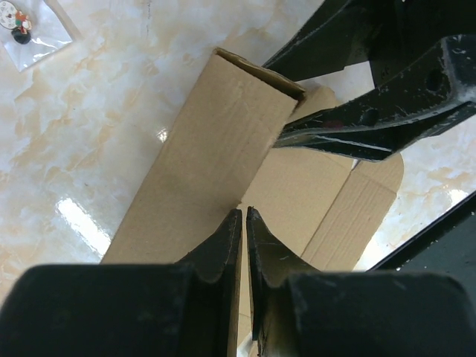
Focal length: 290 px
The lateral shift required before the jaws line up with the box located at (324, 204) is 7.5 cm to the right.
The forward distance from the fingertips along the tool axis to the box located at (324, 204) is 7.5 cm.
